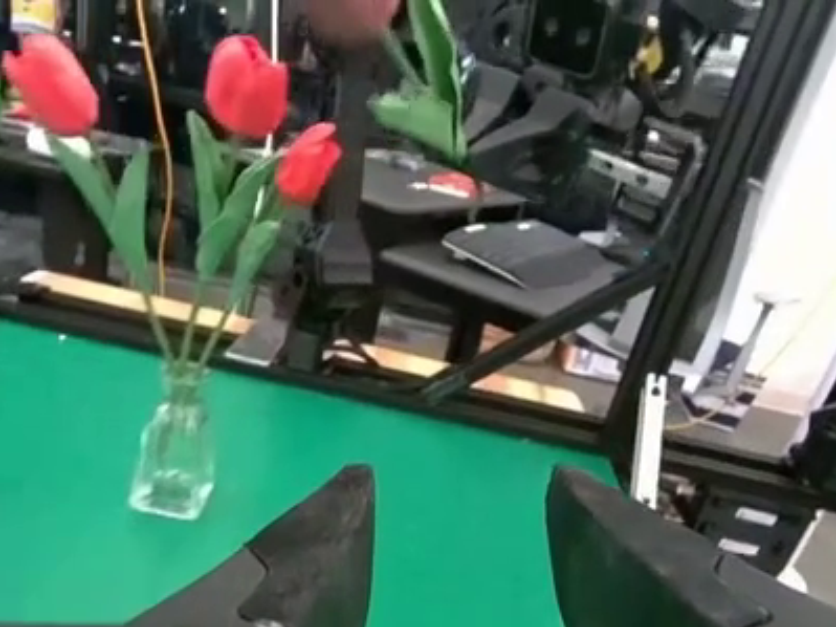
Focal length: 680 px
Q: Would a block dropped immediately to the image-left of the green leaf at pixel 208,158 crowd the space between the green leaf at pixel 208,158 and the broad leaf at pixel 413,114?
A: no
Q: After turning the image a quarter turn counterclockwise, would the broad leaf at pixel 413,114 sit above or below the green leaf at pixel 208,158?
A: above
